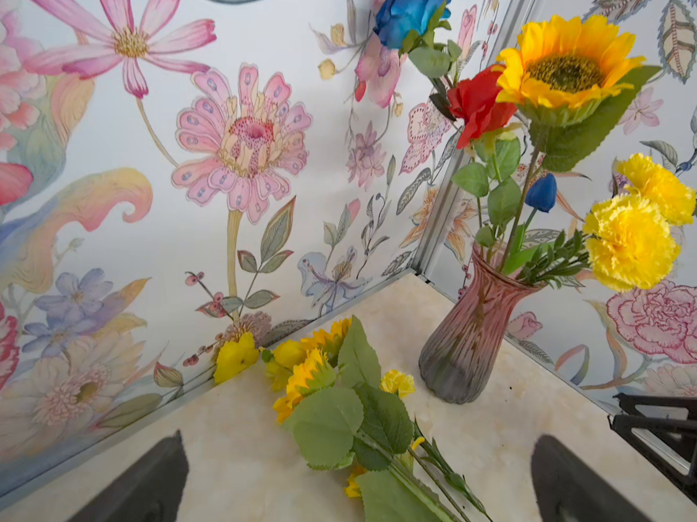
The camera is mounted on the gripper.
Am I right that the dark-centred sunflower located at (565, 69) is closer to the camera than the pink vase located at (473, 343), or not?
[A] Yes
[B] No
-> A
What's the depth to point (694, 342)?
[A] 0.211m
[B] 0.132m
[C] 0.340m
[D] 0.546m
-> D
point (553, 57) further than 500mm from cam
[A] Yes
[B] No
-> B
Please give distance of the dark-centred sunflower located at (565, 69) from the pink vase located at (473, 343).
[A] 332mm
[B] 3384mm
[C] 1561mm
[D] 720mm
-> A
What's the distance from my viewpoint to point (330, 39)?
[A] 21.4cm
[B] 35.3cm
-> B
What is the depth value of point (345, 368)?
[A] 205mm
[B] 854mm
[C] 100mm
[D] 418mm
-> D
